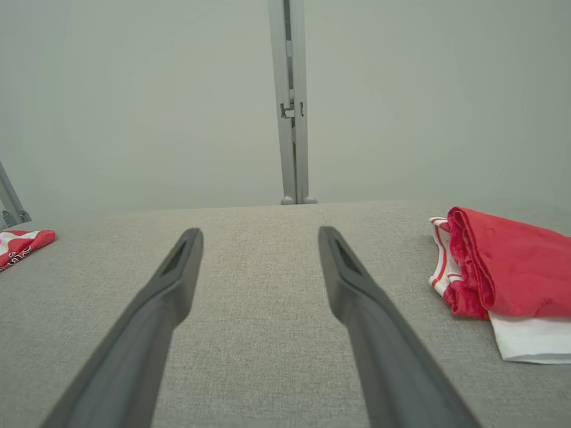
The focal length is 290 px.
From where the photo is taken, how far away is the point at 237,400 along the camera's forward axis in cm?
21.8

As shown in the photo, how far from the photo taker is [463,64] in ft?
2.24

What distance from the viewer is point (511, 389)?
22.3 cm

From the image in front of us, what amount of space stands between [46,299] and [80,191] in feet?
2.44

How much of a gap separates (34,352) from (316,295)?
28.5cm

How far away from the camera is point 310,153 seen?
0.81m

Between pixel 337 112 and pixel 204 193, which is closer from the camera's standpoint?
pixel 337 112

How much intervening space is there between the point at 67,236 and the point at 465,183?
0.90m

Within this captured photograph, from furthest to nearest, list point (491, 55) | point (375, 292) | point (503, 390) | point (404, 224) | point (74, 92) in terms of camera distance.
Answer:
point (74, 92) → point (491, 55) → point (404, 224) → point (503, 390) → point (375, 292)

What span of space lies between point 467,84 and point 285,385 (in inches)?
29.78

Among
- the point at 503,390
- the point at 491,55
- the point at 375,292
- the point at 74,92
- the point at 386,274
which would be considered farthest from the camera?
the point at 74,92

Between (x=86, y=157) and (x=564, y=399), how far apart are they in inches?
42.84

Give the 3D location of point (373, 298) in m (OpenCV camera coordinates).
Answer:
(0.023, 0.022, 0.081)

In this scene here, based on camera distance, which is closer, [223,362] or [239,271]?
[223,362]

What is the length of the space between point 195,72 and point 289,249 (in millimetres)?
593

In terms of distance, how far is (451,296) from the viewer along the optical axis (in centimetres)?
28.5

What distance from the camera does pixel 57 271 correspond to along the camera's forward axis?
0.36 meters

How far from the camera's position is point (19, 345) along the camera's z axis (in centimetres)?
26.0

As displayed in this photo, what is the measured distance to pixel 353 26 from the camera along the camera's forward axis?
67.0 centimetres

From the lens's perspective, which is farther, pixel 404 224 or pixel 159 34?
pixel 159 34

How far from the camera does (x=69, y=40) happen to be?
0.71 m

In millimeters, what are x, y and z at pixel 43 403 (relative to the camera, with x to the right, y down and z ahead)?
(-199, 158, 214)

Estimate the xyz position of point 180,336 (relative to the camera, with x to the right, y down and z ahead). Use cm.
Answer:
(-9.8, 11.6, 26.6)
